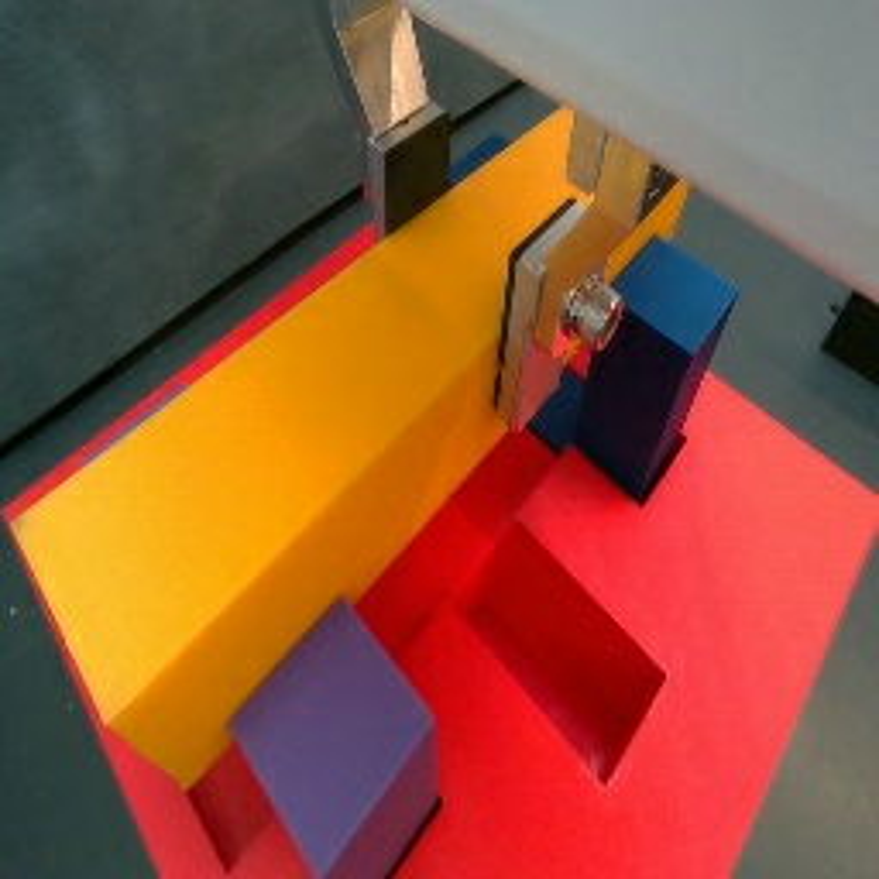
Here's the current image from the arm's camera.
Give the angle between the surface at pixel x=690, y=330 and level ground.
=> about 3 degrees
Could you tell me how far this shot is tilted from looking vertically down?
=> about 38 degrees
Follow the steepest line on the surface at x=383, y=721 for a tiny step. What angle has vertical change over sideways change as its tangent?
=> about 1 degree
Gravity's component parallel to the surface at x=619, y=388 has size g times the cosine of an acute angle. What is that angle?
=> about 0 degrees
